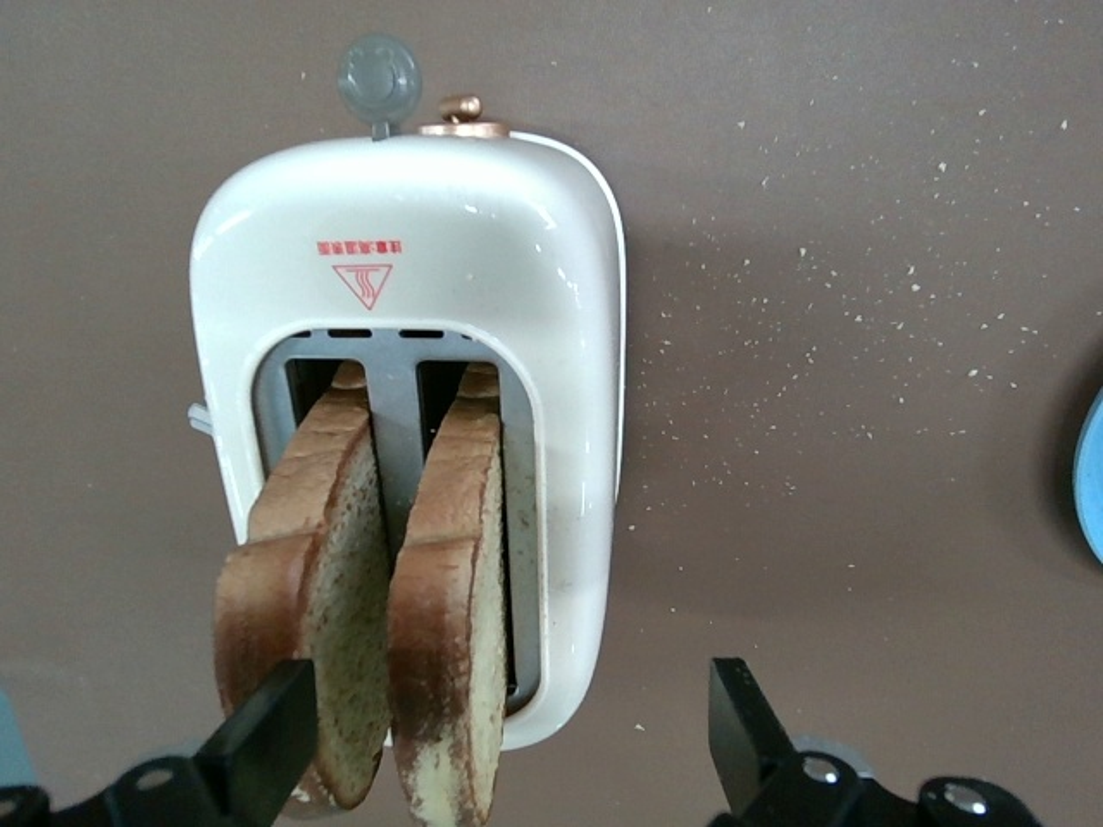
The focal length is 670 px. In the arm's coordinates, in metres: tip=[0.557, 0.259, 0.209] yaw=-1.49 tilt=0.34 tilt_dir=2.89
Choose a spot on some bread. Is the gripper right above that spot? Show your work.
Bread: at (445, 607)
Where the gripper would land: (543, 547)
Offset right in the image ≈ -0.013 m
Offset up in the image ≈ 0.026 m, after correcting for the viewing angle (in raw pixels, the point is below the landing spot)
Image right, in the arm's axes = (cos(yaw), sin(yaw)) = (cos(-1.49), sin(-1.49)) = (0.081, -0.997)
Image up, in the arm's axes = (-sin(yaw), cos(yaw)) = (0.997, 0.081)
Move = offset right × image right + offset up × image up = -0.013 × (0.081, -0.997) + 0.026 × (0.997, 0.081) = (0.025, 0.015) m
New position = tip + move = (0.557, 0.259) + (0.025, 0.015) = (0.582, 0.274) m
Length of the move = √(0.025² + 0.015²) = 0.029 m
Lined up (within 0.02 m)? 0.029 ≥ 0.02, so no
